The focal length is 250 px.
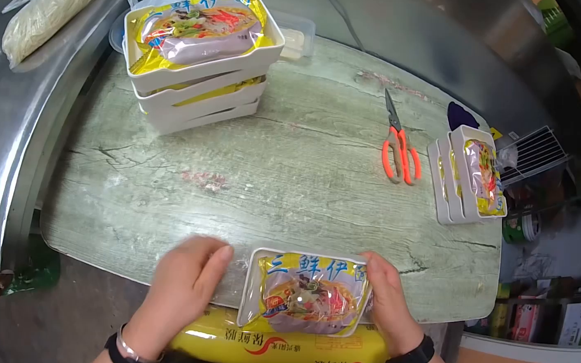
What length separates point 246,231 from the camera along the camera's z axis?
1.139 ft

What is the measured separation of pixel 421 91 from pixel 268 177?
0.444m

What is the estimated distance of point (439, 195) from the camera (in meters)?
0.431

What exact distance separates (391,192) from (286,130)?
21.0cm

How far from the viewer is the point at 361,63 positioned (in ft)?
1.648

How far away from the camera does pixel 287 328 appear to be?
0.275 m

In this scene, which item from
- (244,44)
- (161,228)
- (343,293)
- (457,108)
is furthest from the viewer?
(457,108)

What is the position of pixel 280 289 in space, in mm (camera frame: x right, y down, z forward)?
(-9, 124, 273)

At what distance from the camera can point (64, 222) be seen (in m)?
0.273

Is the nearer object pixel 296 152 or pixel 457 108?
pixel 296 152

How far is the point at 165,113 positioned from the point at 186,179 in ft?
0.346

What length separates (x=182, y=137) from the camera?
0.363 m

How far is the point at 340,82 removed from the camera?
18.45 inches

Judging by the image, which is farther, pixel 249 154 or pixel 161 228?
pixel 249 154

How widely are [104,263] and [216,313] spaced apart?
18.3 cm

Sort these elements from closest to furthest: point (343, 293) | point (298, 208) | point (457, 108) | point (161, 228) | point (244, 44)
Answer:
1. point (244, 44)
2. point (343, 293)
3. point (161, 228)
4. point (298, 208)
5. point (457, 108)

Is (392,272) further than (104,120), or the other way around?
(104,120)

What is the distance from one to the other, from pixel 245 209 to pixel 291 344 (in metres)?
0.202

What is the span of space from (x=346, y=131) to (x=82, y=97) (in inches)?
19.45

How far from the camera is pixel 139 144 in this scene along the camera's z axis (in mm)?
344

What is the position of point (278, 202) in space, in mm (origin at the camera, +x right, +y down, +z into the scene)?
(-18, 30, 371)

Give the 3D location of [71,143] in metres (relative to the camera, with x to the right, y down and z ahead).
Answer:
(-0.369, -0.074, 0.308)

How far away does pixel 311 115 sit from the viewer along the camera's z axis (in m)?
0.426
